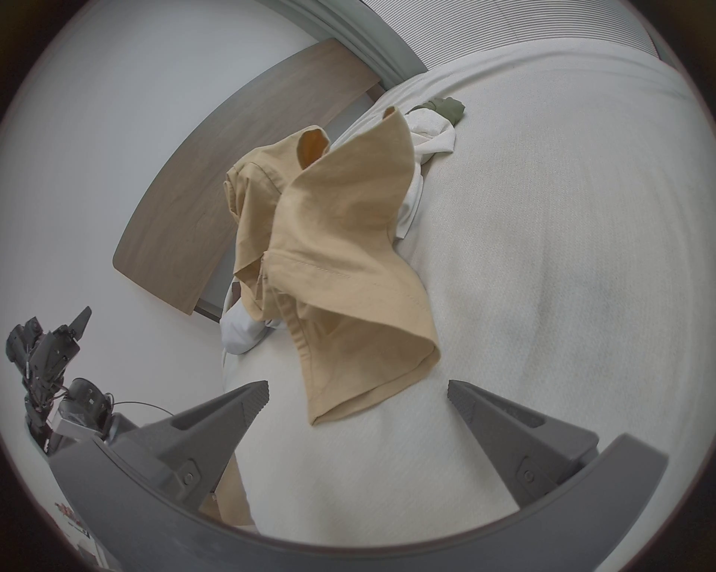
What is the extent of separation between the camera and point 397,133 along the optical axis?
0.333 ft

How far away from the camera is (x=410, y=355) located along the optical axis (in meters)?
0.109

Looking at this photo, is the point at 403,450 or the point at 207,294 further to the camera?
the point at 207,294

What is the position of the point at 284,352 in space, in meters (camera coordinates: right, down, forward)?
(-0.086, 0.078, 0.216)

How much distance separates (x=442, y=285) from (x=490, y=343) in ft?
0.162

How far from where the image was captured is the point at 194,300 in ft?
1.967

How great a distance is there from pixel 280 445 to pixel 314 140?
0.276 meters

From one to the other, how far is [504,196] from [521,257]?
2.29 inches

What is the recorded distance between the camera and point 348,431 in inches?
4.49

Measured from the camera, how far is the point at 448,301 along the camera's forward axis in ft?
0.377

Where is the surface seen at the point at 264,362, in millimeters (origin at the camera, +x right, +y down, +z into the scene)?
(-126, 103, 239)

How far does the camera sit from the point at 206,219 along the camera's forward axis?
1.857 feet

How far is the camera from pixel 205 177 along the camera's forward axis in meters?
0.527

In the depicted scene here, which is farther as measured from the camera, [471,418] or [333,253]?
[333,253]

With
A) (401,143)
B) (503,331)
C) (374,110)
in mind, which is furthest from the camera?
(374,110)

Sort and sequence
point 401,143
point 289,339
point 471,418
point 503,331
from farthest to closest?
point 289,339 > point 401,143 > point 503,331 > point 471,418

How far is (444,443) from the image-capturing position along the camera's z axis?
0.251 feet

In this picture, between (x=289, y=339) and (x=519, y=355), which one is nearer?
(x=519, y=355)

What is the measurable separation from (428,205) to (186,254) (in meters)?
0.786

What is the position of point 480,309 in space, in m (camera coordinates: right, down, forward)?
(0.071, 0.013, 0.099)

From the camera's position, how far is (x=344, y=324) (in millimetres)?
152

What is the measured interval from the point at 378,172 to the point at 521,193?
0.353 feet

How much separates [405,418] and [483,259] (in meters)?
0.109
